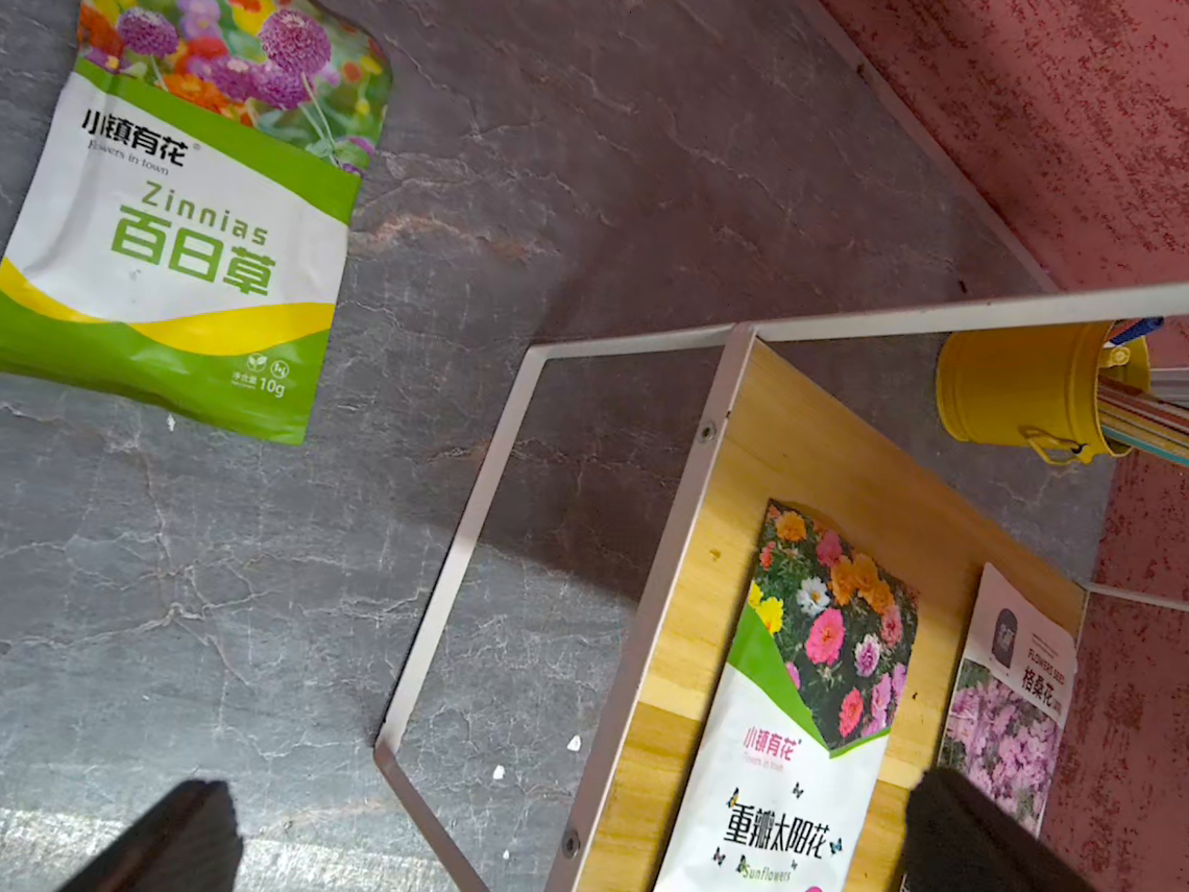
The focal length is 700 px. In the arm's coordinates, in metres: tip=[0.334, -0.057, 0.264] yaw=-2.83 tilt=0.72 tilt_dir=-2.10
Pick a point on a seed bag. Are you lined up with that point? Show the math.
Seed bag: at (175, 251)
Where the gripper would land if lowered vertically: (253, 526)
Gap right in the image ≈ -0.029 m
Gap up in the image ≈ 0.107 m
Image right, in the arm's axes = (cos(yaw), sin(yaw)) = (cos(-2.83), sin(-2.83)) = (-0.952, -0.307)
Image up, in the arm's axes = (-sin(yaw), cos(yaw)) = (0.307, -0.952)
Move = gap right · image right + gap up · image up = -0.029 · (-0.952, -0.307) + 0.107 · (0.307, -0.952) = (0.060, -0.093) m
Goal = tip + move = (0.334, -0.057) + (0.060, -0.093) = (0.394, -0.150) m
Length of the move = √(0.060² + (-0.093)²) = 0.111 m
Lined up (within 0.02 m)? 0.111 ≥ 0.02, so no
